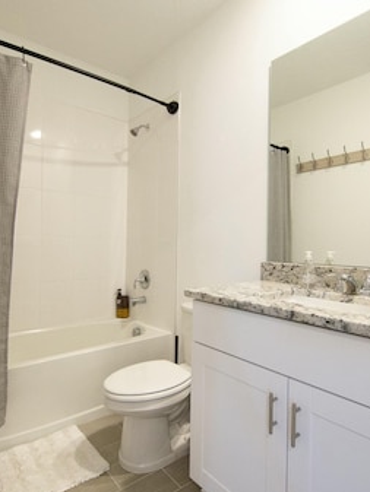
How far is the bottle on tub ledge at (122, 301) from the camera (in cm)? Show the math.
Edges: (121, 288), (121, 318)
True size ≈ 25.3 cm
Size in the image = 318 − 288 = 30 px
Focal length ≈ 290 px
Depth = focal length × true size / size in the image = 290 × 25.3 / 30 = 244.6 cm
